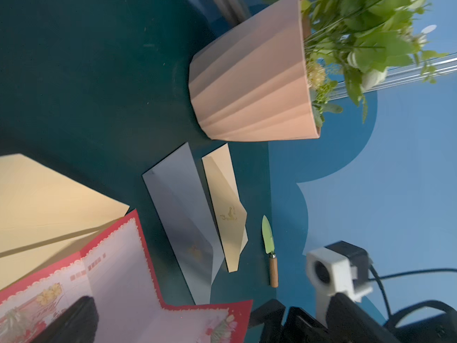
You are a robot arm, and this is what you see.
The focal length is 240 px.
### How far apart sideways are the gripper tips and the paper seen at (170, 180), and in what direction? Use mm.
left: 57 millimetres

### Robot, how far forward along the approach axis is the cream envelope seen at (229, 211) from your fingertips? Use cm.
about 28 centimetres

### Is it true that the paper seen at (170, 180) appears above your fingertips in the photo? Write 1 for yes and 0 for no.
1

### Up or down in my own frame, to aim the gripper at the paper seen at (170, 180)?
down

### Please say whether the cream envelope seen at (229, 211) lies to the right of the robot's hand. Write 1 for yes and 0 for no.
1

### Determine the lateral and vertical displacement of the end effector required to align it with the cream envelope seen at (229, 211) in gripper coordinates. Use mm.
right: 30 millimetres and down: 179 millimetres

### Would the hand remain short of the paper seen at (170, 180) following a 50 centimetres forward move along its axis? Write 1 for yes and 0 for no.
0

